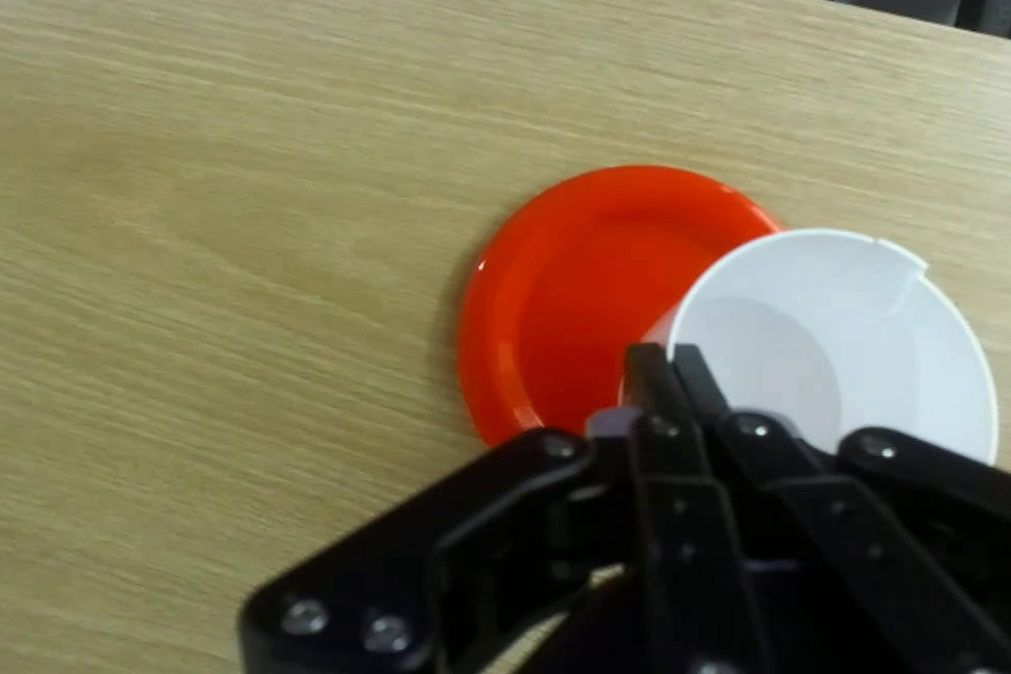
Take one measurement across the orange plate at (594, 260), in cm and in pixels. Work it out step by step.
True size ≈ 12.2 cm
Opposite edges: (469, 410), (691, 172)
Size in the image = √((691 - 469)² + (410 - 172)²) = 325 px
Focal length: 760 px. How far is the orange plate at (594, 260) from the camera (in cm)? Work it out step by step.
Distance from the camera = focal length × true size / size in the image = 760 × 12.2 / 325 = 28.5 cm
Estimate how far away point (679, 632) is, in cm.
7.4
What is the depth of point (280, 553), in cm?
29.5
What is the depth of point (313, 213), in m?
0.303
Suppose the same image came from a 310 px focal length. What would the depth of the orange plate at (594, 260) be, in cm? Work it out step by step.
Distance from the camera = focal length × true size / size in the image = 310 × 12.2 / 325 = 11.6 cm
